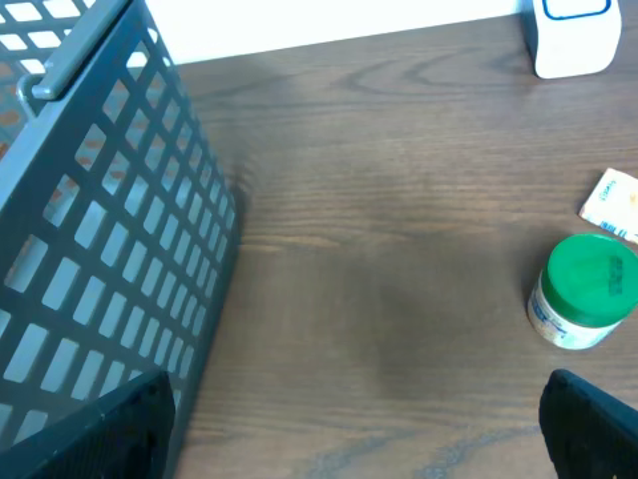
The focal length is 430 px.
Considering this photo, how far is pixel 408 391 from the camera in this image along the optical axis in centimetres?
36.3

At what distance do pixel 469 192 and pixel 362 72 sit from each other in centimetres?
24.0

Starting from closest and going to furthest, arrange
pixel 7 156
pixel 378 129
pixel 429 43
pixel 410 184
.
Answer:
1. pixel 7 156
2. pixel 410 184
3. pixel 378 129
4. pixel 429 43

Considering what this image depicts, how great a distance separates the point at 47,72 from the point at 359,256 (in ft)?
0.985

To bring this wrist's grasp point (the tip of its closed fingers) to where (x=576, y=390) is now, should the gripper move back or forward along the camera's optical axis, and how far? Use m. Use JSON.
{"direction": "back", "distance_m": 0.017}

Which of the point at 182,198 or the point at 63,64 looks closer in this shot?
the point at 63,64

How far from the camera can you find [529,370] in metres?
0.347

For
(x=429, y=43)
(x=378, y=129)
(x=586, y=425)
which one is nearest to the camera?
(x=586, y=425)

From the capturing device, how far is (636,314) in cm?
34.6

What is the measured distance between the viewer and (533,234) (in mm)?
405

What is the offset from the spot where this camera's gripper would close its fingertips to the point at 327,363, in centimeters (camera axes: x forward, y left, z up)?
(29.7, -0.2, -7.9)

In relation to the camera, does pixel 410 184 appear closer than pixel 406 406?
No

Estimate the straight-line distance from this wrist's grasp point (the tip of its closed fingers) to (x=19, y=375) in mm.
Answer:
188

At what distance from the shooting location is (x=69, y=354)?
240 millimetres

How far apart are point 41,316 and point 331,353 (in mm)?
238

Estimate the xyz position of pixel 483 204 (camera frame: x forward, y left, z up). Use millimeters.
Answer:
(435, -171, 37)

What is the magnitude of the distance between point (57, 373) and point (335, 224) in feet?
0.958

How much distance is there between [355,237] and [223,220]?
0.437ft

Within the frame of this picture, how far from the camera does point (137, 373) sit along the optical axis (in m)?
0.300

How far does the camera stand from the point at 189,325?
1.218 ft

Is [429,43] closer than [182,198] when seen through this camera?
No

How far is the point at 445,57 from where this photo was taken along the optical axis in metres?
0.555

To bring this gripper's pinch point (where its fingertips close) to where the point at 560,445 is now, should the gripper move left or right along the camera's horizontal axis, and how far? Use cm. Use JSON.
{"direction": "right", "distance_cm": 4.2}

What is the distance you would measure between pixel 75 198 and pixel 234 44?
1.634 ft

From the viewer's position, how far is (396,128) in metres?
0.514

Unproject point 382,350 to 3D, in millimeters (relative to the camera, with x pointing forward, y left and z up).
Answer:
(386, -58, -100)

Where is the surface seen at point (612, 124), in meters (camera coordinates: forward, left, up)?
(0.445, -0.321, 0.126)
